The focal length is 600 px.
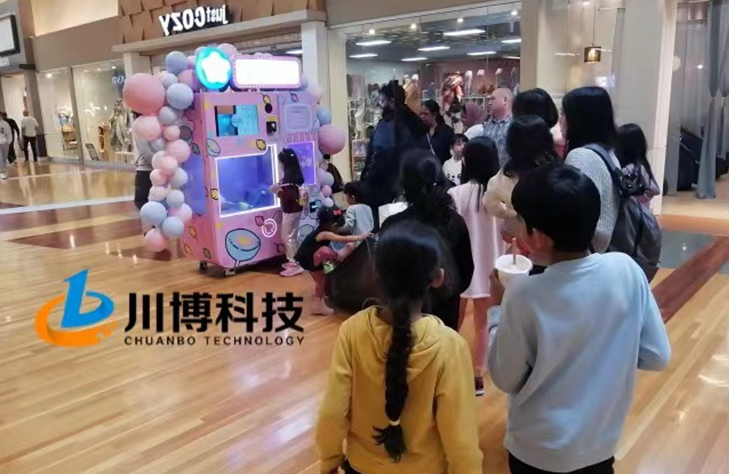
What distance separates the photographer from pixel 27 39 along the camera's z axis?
1764 centimetres

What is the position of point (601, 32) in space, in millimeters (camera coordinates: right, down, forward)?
(3001, -2594, 7562)

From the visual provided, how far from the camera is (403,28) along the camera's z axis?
8711mm

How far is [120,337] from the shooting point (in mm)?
3924

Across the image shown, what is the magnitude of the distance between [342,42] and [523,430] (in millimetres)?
8929

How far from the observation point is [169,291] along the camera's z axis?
192 inches

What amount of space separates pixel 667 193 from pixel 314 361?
7.25m

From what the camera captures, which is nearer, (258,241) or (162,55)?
(258,241)

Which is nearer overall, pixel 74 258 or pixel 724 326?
pixel 724 326

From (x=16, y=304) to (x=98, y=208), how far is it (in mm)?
4916

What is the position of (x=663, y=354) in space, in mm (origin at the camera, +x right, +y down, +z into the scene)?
(674, 264, 1346)

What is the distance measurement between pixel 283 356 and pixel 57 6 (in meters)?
17.5

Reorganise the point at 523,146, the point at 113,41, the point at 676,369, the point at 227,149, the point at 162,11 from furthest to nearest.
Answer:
the point at 113,41 > the point at 162,11 > the point at 227,149 > the point at 676,369 > the point at 523,146

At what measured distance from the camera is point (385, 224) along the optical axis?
2.19 metres

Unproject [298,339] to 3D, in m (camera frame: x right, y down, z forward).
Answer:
(-0.42, 0.65, 3.81)

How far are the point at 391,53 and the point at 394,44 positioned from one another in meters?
0.15

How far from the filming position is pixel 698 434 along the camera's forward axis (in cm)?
258

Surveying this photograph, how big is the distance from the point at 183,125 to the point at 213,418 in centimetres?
292

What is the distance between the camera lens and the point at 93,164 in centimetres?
1666

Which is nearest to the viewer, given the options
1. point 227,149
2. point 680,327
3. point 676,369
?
point 676,369

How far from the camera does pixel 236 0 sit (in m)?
10.4

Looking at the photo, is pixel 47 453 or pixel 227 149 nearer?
pixel 47 453

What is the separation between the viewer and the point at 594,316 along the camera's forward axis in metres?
1.27
